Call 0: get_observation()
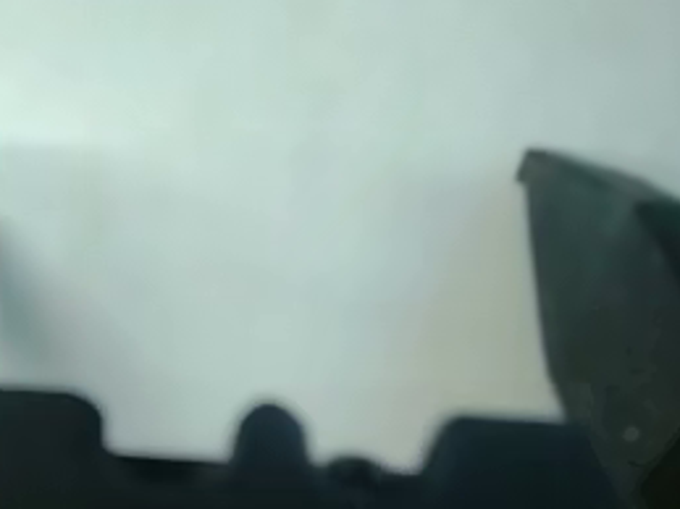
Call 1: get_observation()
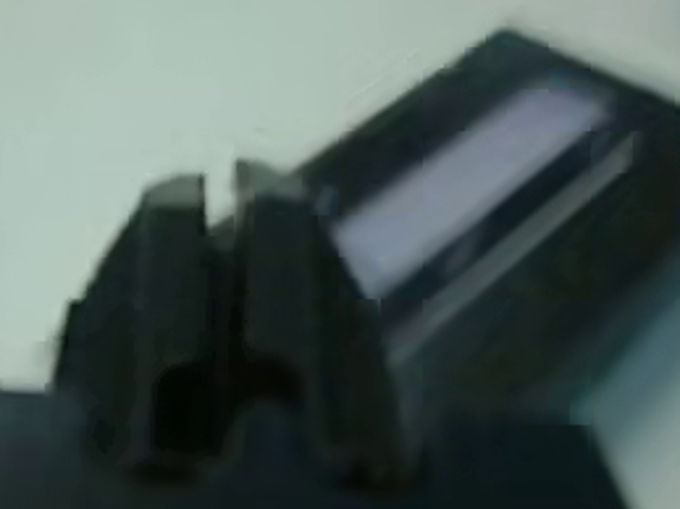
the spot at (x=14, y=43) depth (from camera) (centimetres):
20.7
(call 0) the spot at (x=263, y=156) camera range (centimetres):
14.0
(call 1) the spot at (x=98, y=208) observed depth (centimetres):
17.6
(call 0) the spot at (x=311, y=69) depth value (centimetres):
14.4
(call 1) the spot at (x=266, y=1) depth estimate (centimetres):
22.9
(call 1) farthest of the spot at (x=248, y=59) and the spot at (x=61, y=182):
spot at (x=248, y=59)
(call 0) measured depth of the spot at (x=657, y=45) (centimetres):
15.3
